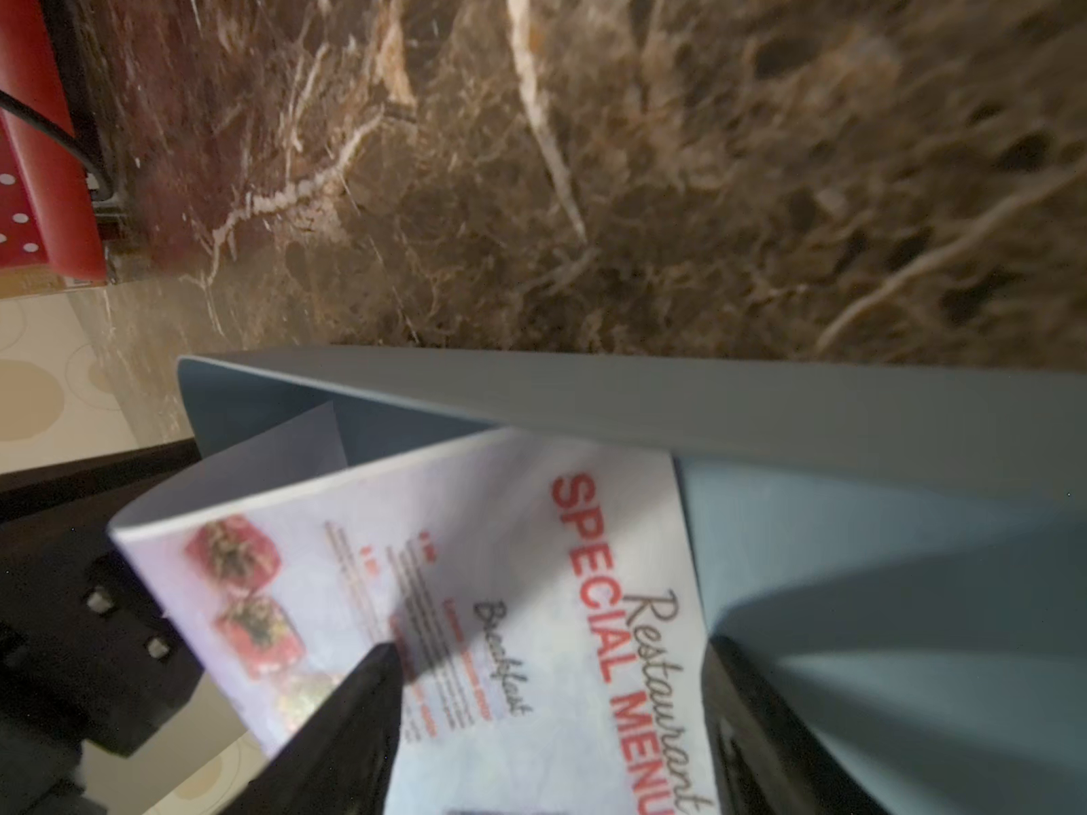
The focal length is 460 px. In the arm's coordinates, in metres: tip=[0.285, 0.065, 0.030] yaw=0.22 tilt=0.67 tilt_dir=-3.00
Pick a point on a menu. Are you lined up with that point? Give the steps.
Menu: pixel (496, 550)
Where the gripper would land, going straight down: (553, 665)
Gap right in the image: about -0.011 m
Gap up in the image: about 0.025 m
Image right, in the arm's axes = (cos(yaw), sin(yaw)) = (cos(0.22), sin(0.22)) = (0.976, 0.218)
Image up, in the arm's axes = (-sin(yaw), cos(yaw)) = (-0.218, 0.976)
Move = gap right * image right + gap up * image up = -0.011 * (0.976, 0.218) + 0.025 * (-0.218, 0.976) = (-0.016, 0.022) m
Goal = tip + move = (0.285, 0.065) + (-0.016, 0.022) = (0.269, 0.087) m
Length of the move = sqrt((-0.016)^2 + 0.022^2) = 0.027 m
Lined up (within 0.02 m)? 0.027 >= 0.02, so no
